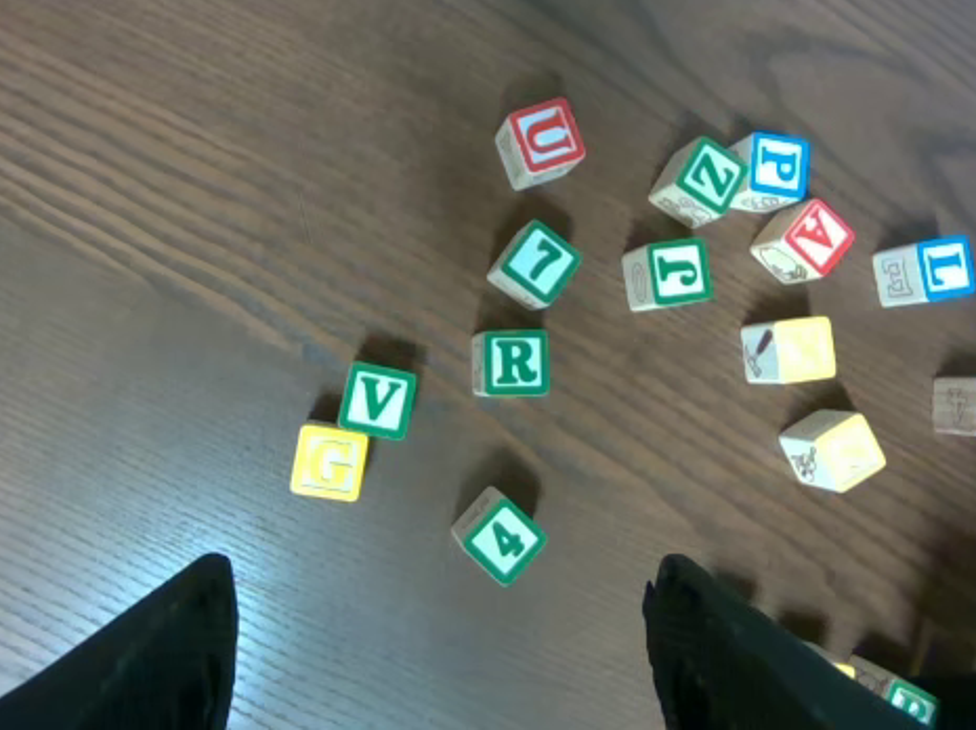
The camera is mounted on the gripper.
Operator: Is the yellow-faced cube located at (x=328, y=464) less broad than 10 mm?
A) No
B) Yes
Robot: A)
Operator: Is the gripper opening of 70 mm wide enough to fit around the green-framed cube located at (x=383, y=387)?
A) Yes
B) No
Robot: A)
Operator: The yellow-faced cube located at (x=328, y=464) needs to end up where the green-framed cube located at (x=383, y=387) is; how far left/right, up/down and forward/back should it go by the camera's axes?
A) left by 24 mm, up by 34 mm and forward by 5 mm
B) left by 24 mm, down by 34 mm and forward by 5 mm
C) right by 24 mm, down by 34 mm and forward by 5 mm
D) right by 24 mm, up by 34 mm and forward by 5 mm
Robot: D)
